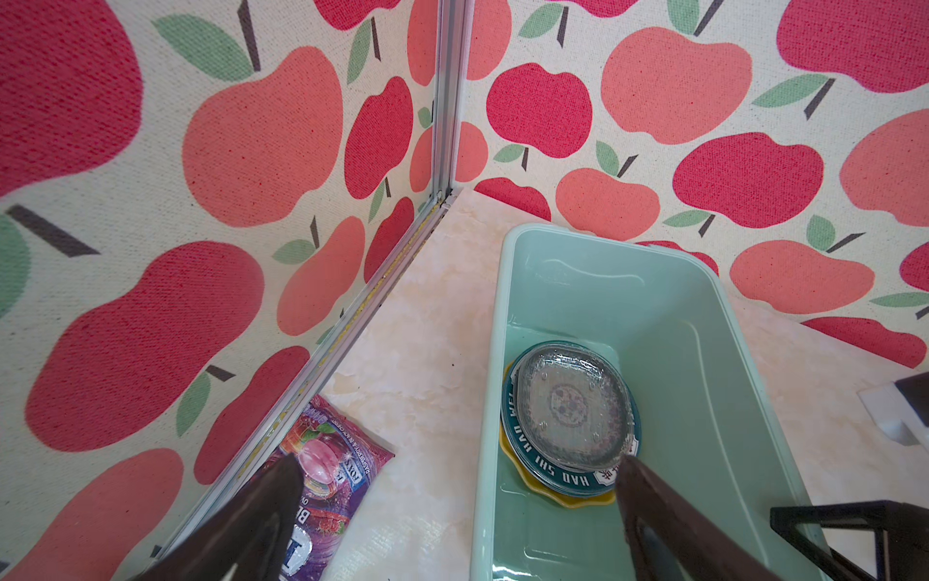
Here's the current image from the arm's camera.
* **L/R of the mint-green plastic bin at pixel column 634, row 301 w.r.t. gripper:** right
* **L/R of the yellow scalloped plate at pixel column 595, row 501 w.r.t. gripper:** right
* **the mint-green plastic bin distance along gripper axis:** 0.327 m
